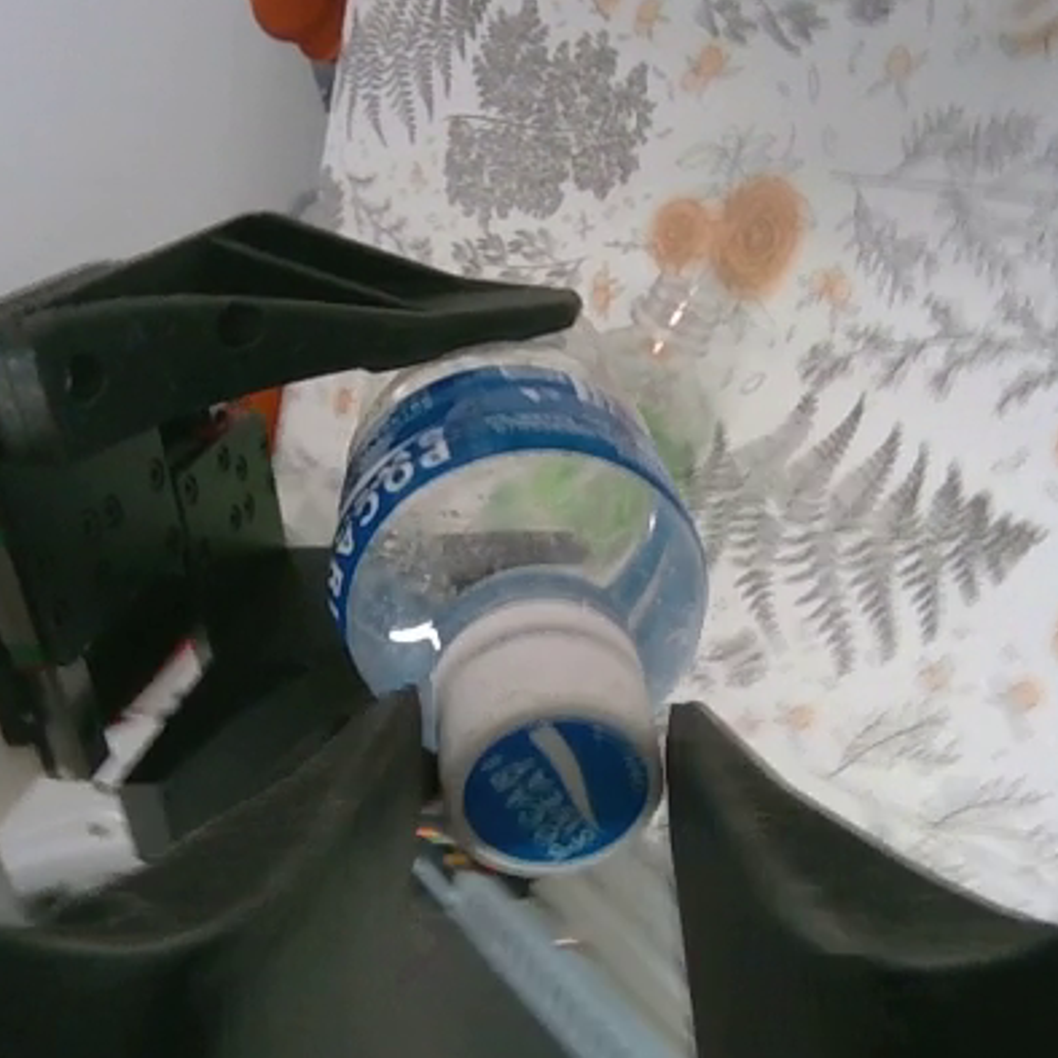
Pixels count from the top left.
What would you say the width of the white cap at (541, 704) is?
approx. 0.028 meters
